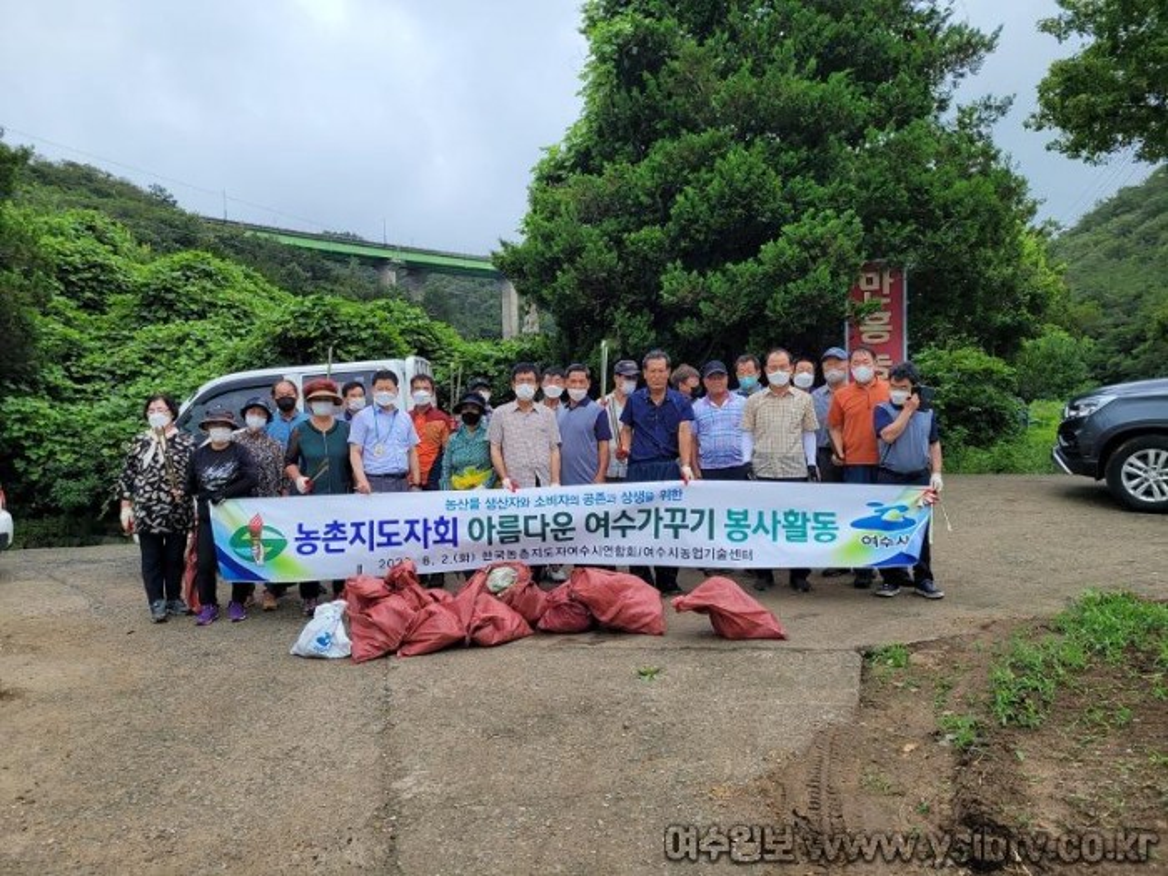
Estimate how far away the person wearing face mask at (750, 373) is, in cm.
694.9
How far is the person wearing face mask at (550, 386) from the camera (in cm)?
672.3
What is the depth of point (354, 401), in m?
7.084
